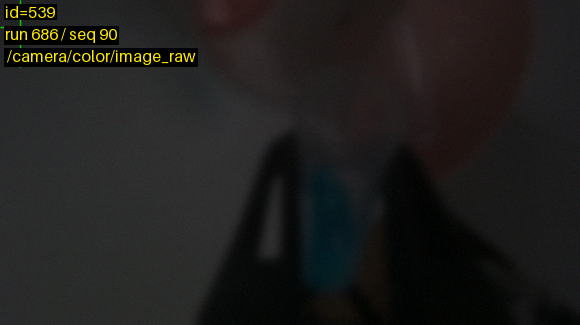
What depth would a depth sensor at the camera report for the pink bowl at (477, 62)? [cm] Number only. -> 26.5
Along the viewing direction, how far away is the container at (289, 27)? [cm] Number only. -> 23.2
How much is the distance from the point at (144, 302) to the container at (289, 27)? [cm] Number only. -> 25.0
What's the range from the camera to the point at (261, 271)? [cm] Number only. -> 7.7
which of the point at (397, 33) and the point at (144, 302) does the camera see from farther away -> point at (144, 302)
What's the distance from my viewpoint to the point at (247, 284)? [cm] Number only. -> 7.5
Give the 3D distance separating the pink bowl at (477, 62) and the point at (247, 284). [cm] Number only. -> 26.3
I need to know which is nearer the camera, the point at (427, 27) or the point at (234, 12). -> point at (234, 12)
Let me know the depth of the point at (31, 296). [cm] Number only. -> 25.5
